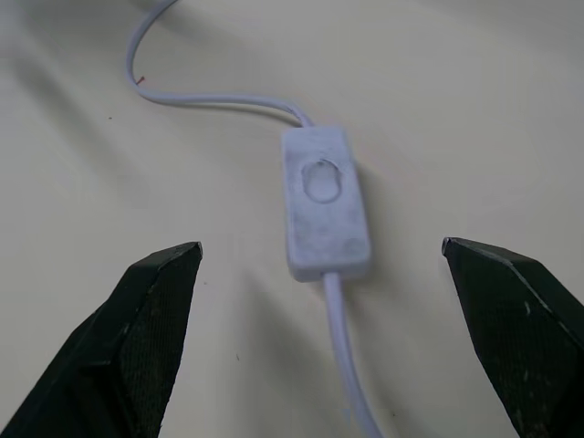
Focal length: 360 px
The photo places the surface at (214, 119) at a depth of 183 mm.
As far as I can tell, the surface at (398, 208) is 138 mm from the camera.
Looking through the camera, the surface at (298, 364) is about 122 mm away.
